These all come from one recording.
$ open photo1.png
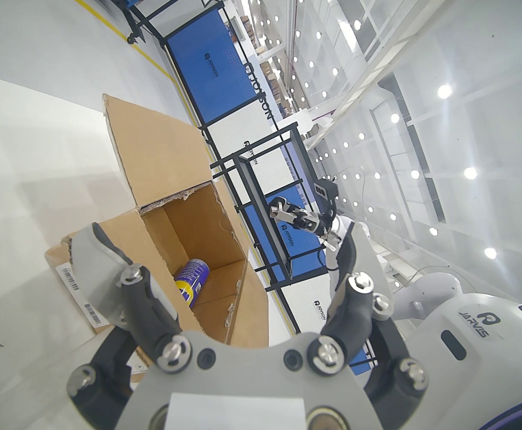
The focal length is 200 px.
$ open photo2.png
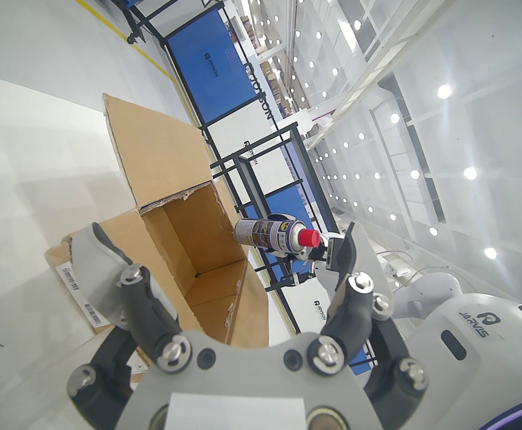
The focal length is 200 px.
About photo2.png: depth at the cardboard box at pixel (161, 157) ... 0.27 m
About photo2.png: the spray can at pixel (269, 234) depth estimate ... 0.42 m
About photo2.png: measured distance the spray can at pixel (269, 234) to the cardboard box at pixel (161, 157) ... 0.25 m
